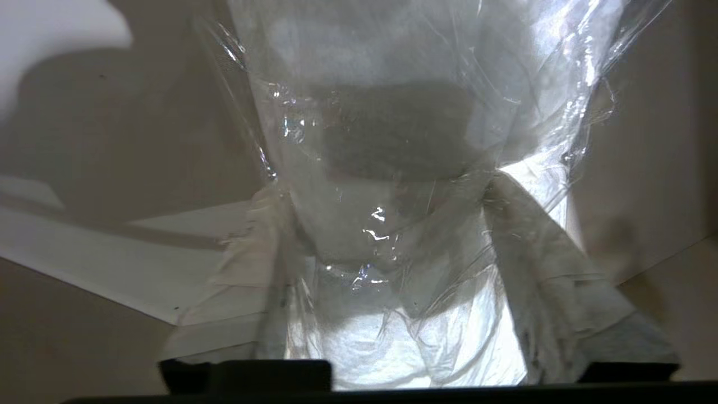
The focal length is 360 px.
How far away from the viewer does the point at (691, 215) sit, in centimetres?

Its depth is about 20.8 centimetres.

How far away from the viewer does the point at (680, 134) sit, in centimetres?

Its depth is about 17.7 centimetres.

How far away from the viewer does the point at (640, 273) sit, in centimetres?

Its depth is about 22.8 centimetres.

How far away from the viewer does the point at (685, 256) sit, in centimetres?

Its depth is about 21.7 centimetres.

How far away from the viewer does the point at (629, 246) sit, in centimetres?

Its depth is about 22.2 centimetres.

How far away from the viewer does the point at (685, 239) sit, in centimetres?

Its depth is about 22.0 centimetres.

